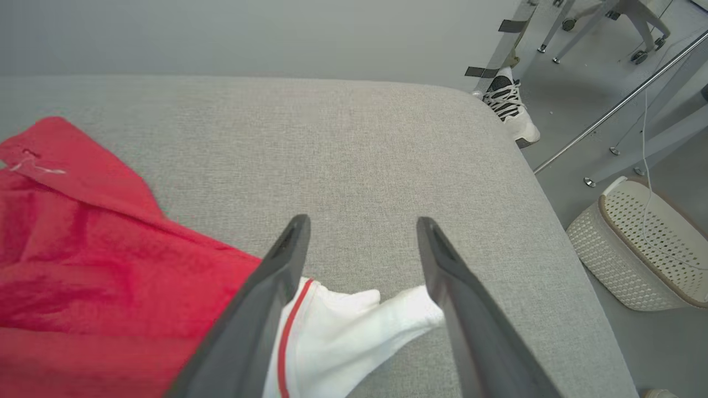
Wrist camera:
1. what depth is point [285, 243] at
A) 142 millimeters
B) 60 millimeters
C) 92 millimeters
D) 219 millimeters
C)
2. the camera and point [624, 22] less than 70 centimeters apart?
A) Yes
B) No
B)
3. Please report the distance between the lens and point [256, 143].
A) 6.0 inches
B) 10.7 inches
B)
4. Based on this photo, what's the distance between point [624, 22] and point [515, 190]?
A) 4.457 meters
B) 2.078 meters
B)
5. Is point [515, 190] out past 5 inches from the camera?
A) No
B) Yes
B)
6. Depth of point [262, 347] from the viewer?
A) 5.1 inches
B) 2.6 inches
B)
